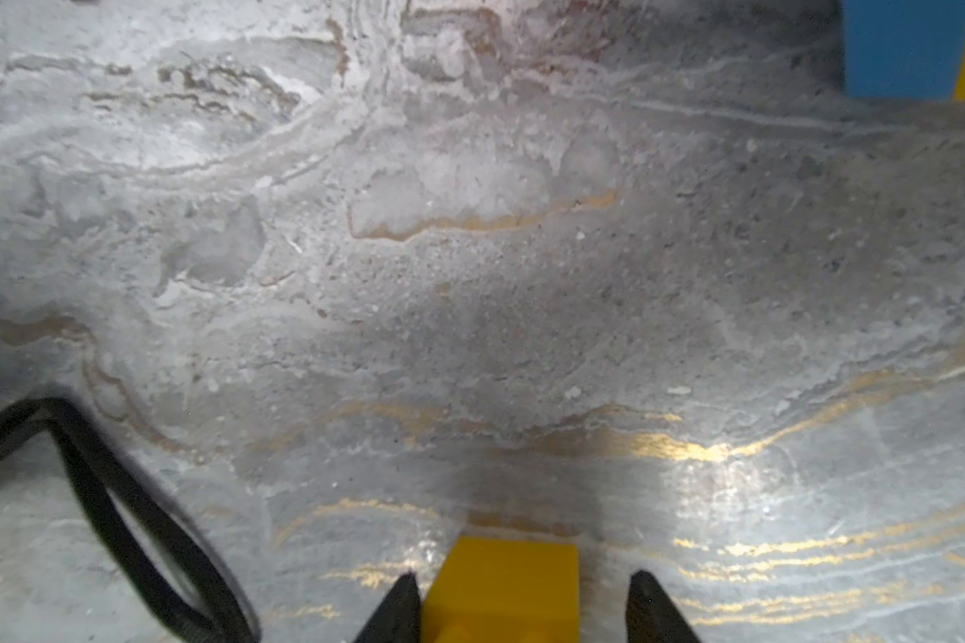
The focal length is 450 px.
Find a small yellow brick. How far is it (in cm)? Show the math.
Pixel: (504, 613)
Endpoints: (422, 612), (579, 624)
Size in the image = √((579 - 422)² + (624 - 612)²) = 157 px
Actual size ≈ 3.1 cm
Distance from the camera = focal length × actual size / size in the image = 450 × 3.1 / 157 = 8.9 cm
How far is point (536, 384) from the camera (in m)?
0.116
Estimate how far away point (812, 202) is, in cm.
10.7
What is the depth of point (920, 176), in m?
0.104
